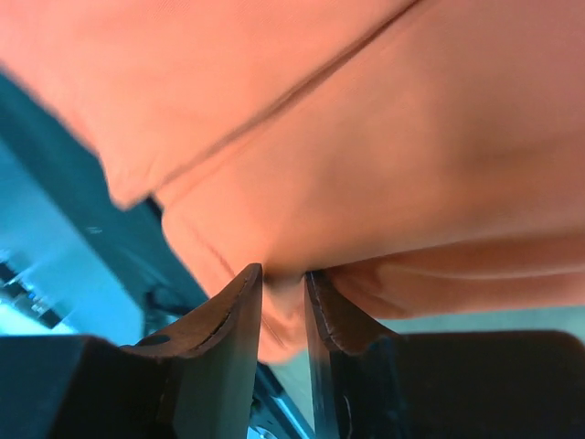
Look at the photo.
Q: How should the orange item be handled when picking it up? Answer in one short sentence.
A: Pinch a fold and lift it gently.
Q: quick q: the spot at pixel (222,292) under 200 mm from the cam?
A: Yes
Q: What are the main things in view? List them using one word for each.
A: Fabric, gripper
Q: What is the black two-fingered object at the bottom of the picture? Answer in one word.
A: Gripper
